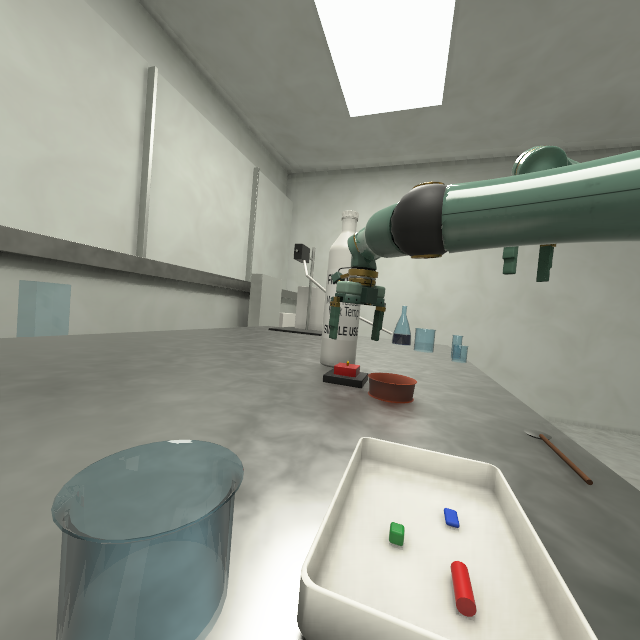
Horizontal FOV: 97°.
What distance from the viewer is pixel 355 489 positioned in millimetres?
253

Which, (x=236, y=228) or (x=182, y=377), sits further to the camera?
(x=236, y=228)

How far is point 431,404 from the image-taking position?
0.54 metres

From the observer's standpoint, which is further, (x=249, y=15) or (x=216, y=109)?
(x=216, y=109)

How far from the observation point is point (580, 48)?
1.98m

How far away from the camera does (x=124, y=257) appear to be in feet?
4.72

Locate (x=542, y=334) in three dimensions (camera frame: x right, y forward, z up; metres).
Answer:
(2.522, 3.205, -0.164)

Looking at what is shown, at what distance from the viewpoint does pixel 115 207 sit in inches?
68.95

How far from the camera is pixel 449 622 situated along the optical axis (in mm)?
148

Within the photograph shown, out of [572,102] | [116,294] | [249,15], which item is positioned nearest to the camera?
[116,294]

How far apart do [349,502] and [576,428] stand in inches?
157.14

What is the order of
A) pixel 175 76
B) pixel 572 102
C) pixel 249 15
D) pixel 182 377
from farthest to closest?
pixel 572 102, pixel 175 76, pixel 249 15, pixel 182 377

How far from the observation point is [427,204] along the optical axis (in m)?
0.33

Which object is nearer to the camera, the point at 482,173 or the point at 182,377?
the point at 182,377

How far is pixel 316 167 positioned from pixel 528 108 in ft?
7.83

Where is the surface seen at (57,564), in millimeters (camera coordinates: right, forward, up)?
(-153, 165, -142)

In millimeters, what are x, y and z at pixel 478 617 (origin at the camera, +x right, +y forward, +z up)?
(85, 152, -160)

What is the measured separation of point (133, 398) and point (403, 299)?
354.0cm

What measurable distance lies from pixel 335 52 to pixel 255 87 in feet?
2.74

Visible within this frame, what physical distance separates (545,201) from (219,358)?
0.78 meters

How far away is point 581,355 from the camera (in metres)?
3.09

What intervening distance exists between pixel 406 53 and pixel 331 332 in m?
2.58

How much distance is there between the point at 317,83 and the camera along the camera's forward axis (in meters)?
2.48
